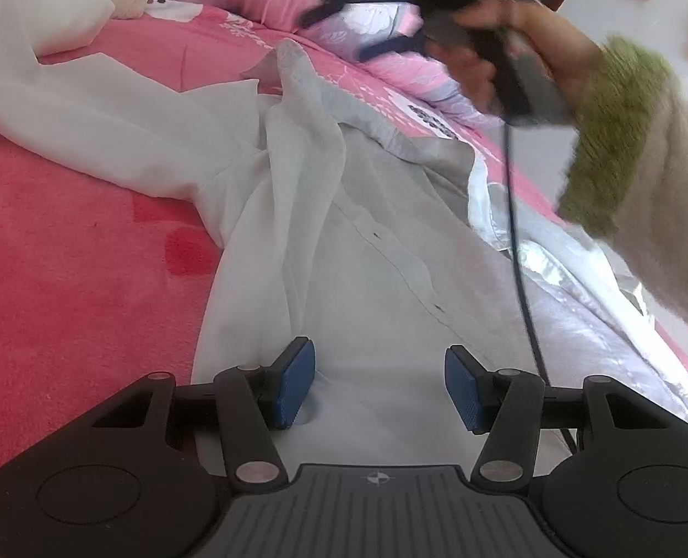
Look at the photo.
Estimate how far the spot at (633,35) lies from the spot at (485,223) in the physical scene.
1.781 m
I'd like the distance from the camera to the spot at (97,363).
0.104 m
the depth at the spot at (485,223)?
0.358 m
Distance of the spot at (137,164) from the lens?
0.173 m
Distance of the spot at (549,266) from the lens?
0.386 m
